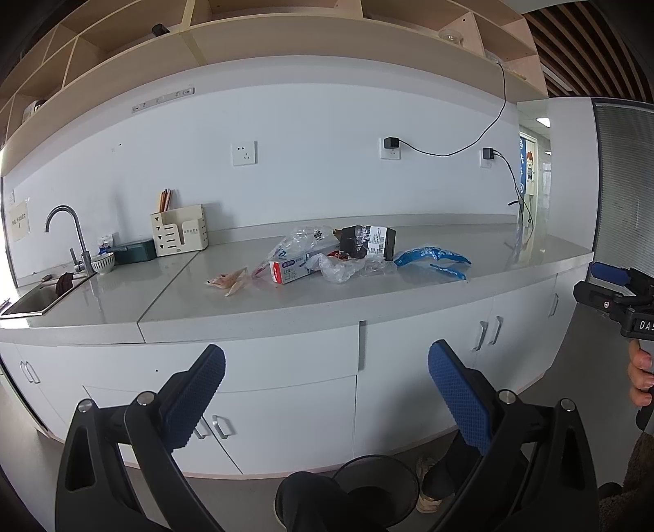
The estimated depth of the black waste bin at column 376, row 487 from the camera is 62.7 cm.
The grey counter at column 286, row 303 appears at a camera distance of 43.5 cm.
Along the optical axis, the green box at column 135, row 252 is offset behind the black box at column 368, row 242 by 18.4 cm.
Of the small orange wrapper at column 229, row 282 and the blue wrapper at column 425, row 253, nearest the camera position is the small orange wrapper.
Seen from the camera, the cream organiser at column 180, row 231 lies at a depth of 78.6 cm.
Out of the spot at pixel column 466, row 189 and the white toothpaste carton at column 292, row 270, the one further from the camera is the spot at pixel column 466, row 189.
